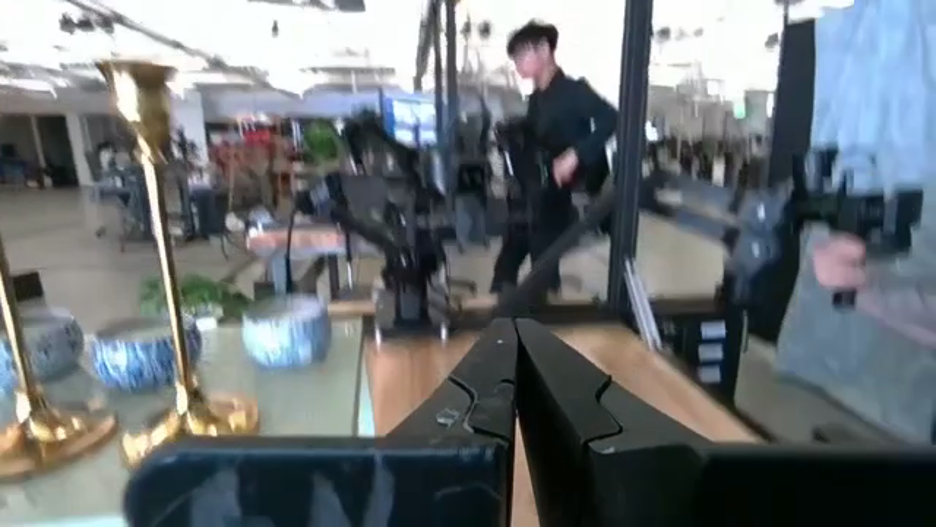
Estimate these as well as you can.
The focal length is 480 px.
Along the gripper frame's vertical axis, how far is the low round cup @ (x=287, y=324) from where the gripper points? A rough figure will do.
0.09 m down

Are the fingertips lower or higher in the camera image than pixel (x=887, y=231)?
lower

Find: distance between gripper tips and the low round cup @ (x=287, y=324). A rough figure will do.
0.26 m

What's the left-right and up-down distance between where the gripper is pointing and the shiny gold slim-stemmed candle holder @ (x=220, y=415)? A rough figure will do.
0.15 m to the left and 0.11 m down

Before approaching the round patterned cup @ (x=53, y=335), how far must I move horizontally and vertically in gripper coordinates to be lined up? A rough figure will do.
0.29 m to the left and 0.10 m down

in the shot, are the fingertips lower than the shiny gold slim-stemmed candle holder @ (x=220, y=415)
no

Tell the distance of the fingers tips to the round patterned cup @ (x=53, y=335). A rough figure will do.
0.36 m

